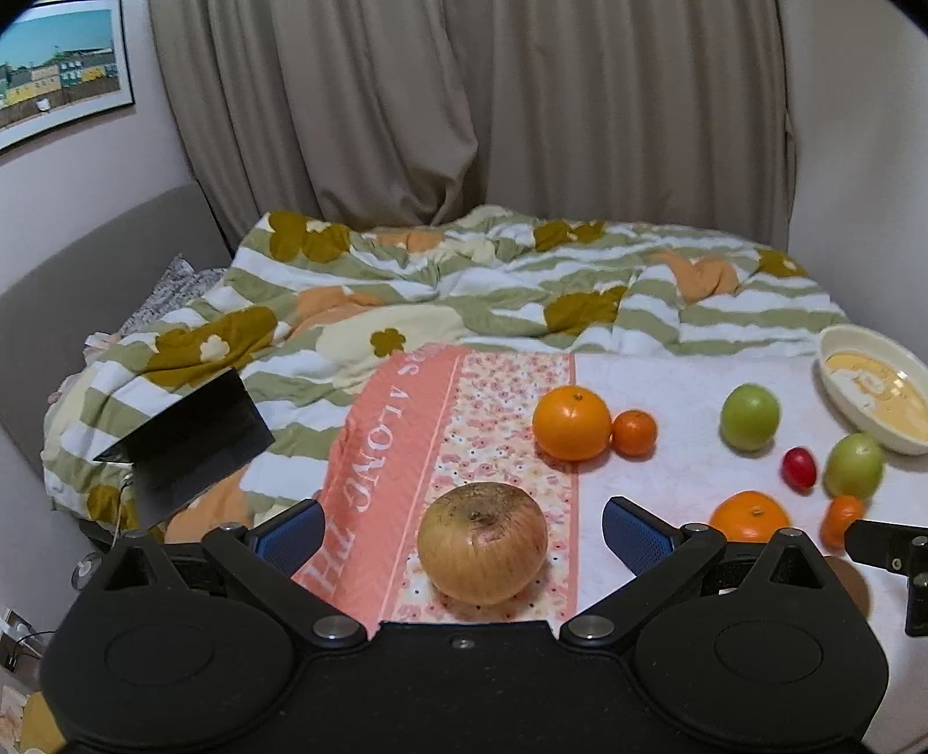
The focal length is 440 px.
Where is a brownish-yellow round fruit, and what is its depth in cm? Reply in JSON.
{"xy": [483, 543], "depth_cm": 20.8}
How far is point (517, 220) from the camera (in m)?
1.23
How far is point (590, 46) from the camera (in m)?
0.97
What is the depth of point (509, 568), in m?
0.21
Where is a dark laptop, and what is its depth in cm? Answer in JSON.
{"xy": [186, 444], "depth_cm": 68.6}
